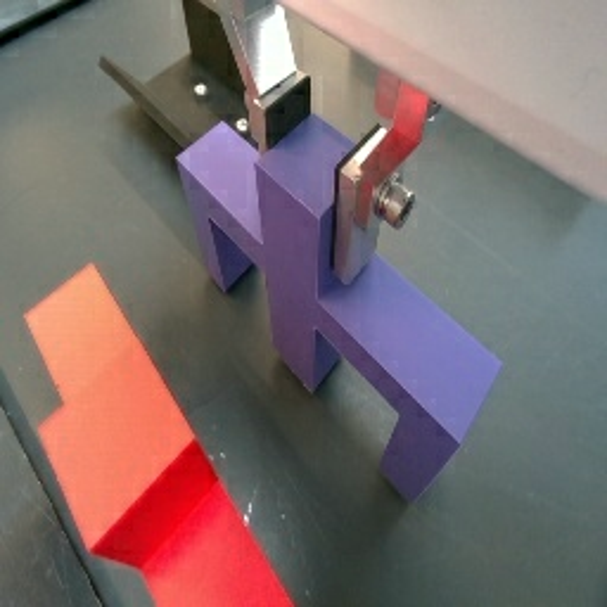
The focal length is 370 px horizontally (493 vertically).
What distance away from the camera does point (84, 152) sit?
0.941 feet

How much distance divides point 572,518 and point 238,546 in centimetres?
16.7

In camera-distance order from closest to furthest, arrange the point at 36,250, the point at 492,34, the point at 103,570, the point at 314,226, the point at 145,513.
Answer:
the point at 492,34 → the point at 145,513 → the point at 314,226 → the point at 103,570 → the point at 36,250

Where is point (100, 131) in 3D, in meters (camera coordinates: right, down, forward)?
(-0.159, -0.104, 0.297)

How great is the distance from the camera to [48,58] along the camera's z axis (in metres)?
0.341

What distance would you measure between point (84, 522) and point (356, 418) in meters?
0.140

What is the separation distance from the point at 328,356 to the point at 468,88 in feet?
0.457

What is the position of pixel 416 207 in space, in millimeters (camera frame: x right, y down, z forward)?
(85, -51, 262)

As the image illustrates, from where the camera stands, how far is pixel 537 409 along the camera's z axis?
20.1 cm

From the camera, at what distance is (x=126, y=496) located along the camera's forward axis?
0.293 ft

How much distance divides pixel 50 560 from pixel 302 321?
13.5 centimetres

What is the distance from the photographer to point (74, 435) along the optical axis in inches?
3.75

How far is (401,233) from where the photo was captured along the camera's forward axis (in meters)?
0.252

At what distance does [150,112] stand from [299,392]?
17.9 centimetres

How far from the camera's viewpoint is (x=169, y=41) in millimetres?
351

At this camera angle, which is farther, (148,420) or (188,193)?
(188,193)

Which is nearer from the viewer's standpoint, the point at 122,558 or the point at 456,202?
the point at 122,558

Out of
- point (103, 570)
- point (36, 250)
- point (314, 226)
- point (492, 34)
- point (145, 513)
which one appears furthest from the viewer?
point (36, 250)

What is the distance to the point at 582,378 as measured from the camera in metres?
0.208

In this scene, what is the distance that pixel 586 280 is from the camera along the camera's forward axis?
236 mm

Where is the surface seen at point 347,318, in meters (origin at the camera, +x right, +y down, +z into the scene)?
(0.020, 0.005, 0.145)

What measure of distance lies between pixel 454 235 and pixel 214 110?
0.644 ft

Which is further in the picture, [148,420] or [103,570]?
[103,570]
